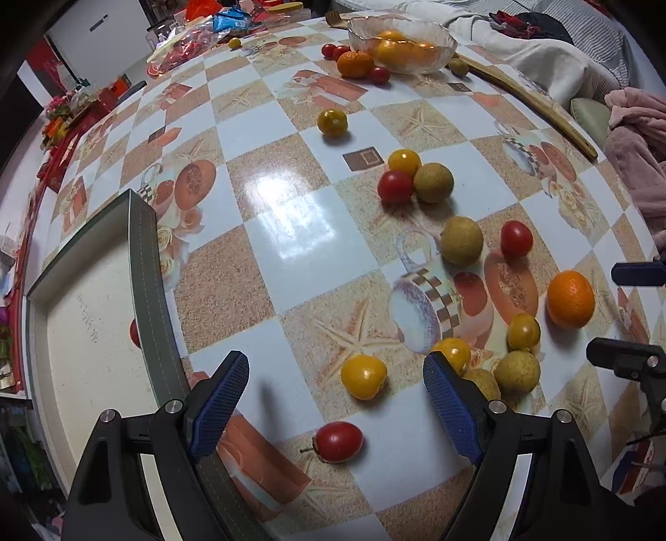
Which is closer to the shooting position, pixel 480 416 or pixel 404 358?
pixel 480 416

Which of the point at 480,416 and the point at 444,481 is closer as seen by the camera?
the point at 480,416

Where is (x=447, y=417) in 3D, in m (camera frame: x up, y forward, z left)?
(-0.050, 0.081, -0.042)

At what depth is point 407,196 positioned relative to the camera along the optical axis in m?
0.144

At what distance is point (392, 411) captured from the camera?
4.80 inches

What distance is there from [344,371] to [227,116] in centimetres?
24.9

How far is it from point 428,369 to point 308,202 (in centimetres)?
12.1

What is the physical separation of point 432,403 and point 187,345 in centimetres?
14.8

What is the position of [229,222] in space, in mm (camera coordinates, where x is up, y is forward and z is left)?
(41, 160, 71)

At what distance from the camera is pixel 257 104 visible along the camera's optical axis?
199mm

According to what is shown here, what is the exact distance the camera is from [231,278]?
14.9 cm

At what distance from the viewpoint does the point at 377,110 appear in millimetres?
184

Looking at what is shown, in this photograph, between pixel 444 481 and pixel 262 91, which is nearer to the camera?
pixel 444 481

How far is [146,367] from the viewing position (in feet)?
0.326

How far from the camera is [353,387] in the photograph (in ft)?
0.368

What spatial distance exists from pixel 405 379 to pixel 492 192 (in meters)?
0.145

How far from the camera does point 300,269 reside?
0.147 metres

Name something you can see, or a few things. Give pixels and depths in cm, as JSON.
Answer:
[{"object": "red tomato", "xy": [338, 442], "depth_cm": 10.3}, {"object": "yellow tomato", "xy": [363, 376], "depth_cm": 11.1}, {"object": "checkered table", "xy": [291, 232], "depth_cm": 15.4}]
